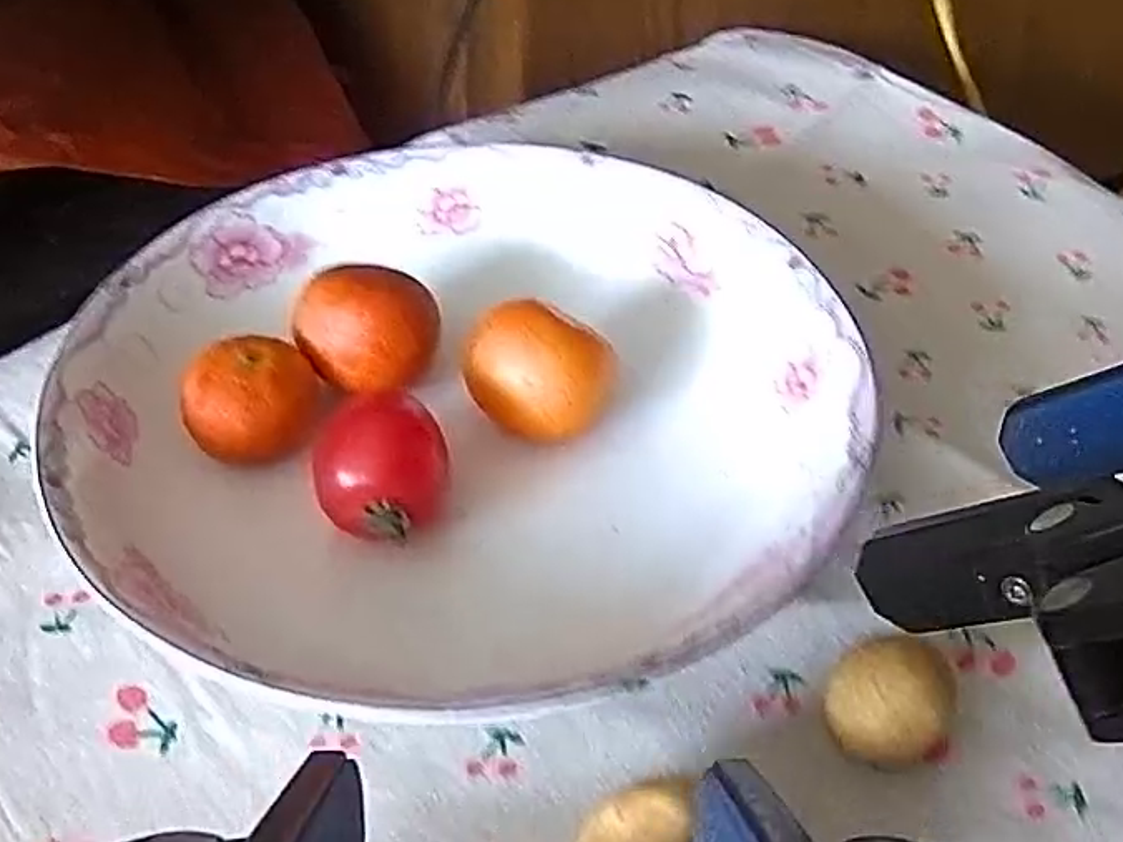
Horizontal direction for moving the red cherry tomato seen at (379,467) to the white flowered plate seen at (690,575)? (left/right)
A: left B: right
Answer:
B: right
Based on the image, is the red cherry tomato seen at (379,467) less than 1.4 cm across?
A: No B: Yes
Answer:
A: No
